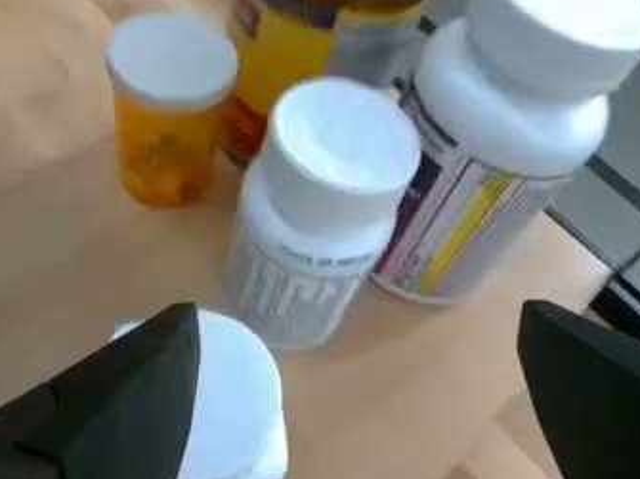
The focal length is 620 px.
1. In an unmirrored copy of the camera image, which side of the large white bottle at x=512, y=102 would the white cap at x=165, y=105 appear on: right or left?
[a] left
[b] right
a
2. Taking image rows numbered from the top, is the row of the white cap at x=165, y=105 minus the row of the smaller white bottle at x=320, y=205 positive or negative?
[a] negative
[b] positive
a
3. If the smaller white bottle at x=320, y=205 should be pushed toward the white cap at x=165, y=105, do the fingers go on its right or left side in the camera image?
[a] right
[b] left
a
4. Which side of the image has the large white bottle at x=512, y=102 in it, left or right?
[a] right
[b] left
a
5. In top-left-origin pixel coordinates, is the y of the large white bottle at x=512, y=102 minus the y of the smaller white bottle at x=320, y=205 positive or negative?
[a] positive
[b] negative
b
